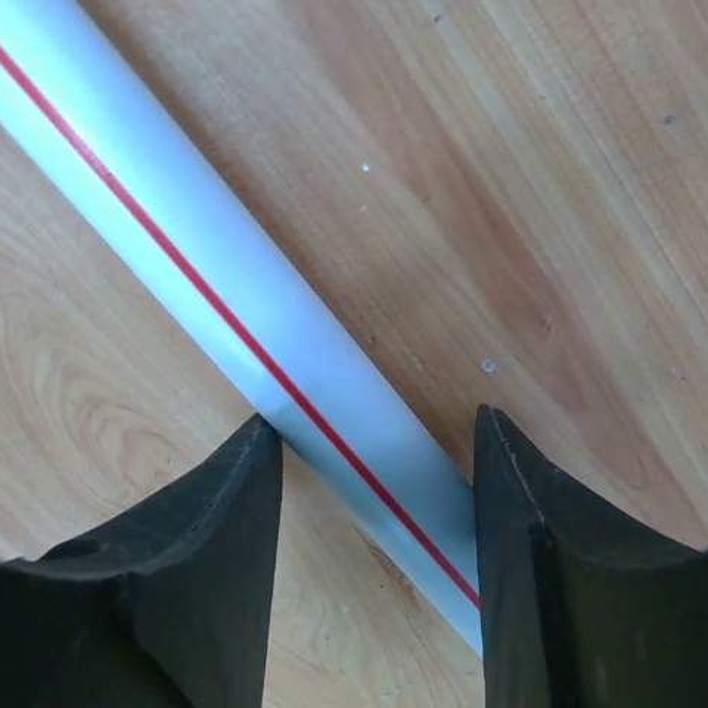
**Question:** tcp to the white pipe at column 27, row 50 along the approach axis, how far
(in meters) Use a full sentence.
**Answer:** Projected onto the approach axis, the distance from the fingertips to the white pipe comes to 0.025 m.

**Question:** Can you confirm the jaws are lined up with the white pipe to within 0.048 m? Reply YES or NO.
**Answer:** NO.

